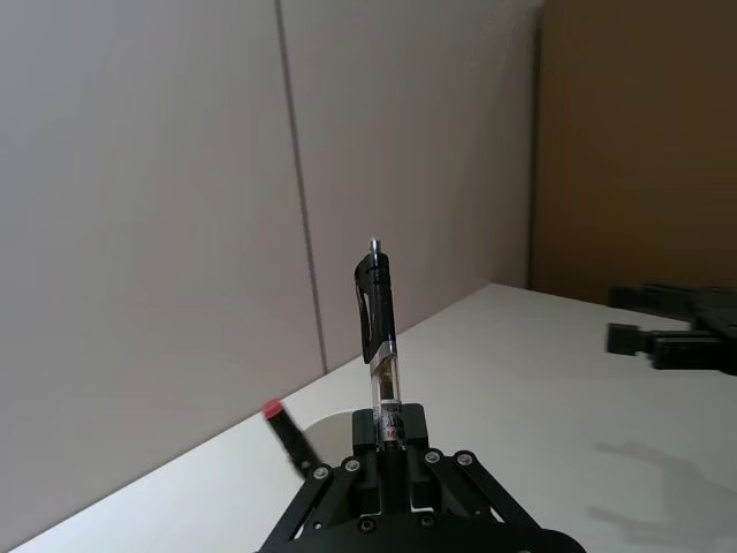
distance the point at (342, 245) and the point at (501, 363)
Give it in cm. Roughly 23.8 cm
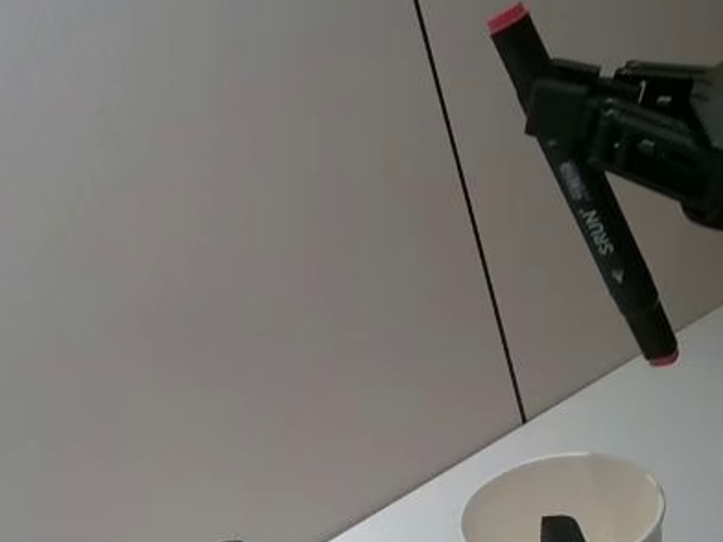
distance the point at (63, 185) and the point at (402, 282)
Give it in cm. Roughly 26.6 cm
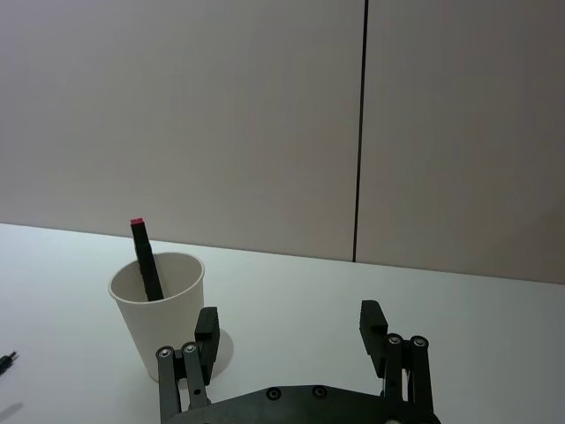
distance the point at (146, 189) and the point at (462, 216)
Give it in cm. Roughly 55.0 cm
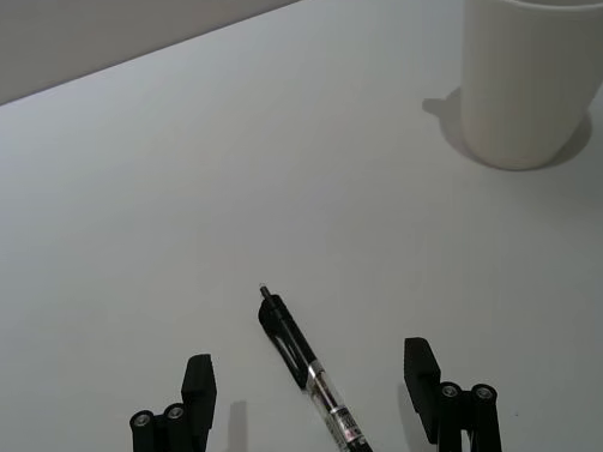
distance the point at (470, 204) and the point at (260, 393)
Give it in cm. Roughly 16.7 cm
